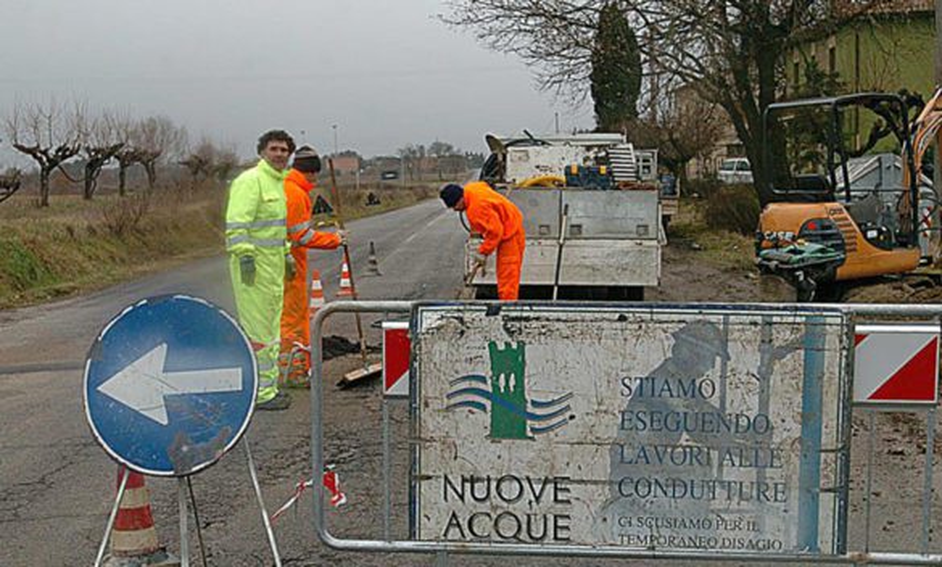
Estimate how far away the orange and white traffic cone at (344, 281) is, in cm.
1157.8
